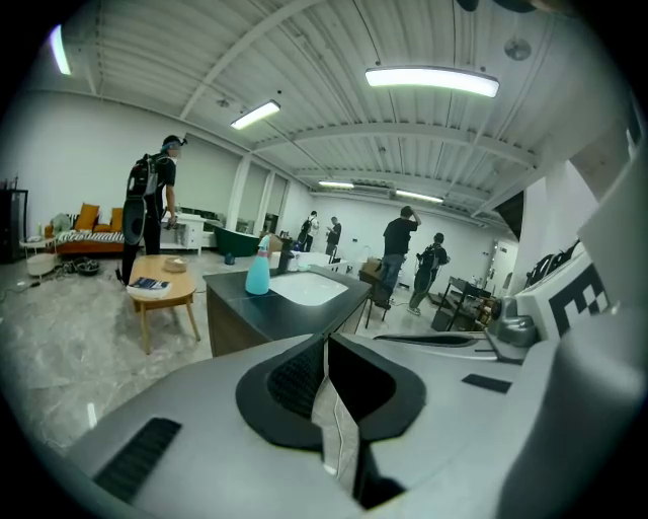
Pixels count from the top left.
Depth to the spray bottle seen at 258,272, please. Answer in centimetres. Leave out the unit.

47.6

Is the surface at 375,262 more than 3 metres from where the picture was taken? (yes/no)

Yes.

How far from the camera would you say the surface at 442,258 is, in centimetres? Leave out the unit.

230.0

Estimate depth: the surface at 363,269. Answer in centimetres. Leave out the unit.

444.0

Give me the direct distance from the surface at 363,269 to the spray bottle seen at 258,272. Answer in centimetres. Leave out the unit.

420.6

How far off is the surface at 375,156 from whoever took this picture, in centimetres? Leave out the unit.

280.4

